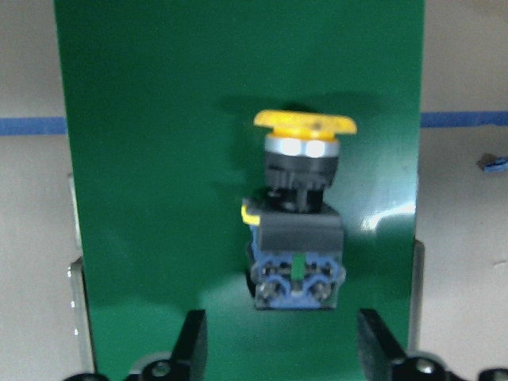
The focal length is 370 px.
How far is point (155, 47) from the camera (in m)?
0.146
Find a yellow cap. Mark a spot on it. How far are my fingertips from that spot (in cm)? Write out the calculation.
Where the fingertips would meet: at (284, 323), depth ≈ 16.0 cm
Yellow cap: at (304, 126), depth ≈ 13.6 cm
Forward = object depth - fingertip depth = 13.6 - 16.0 = -2.4 cm
Right of the fingertips ≈ 0.6 cm
Down from the fingertips ≈ -8.2 cm
Distance = √(forward² + right² + down²) = √((-2.4)² + 0.6² + (-8.2)²) = 8.6 cm
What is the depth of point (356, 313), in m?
0.176
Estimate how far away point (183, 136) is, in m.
0.153
